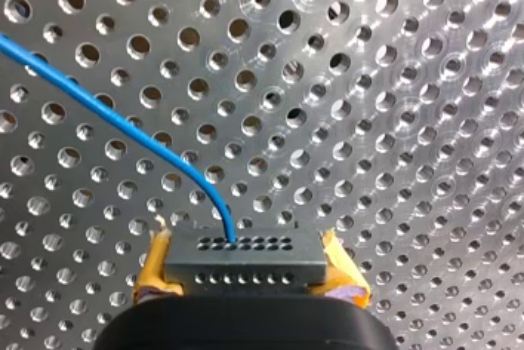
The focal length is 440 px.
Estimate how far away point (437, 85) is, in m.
0.20
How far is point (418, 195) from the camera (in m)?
0.22
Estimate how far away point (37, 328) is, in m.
0.23
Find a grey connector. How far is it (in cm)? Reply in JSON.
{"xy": [246, 275], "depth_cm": 11.6}
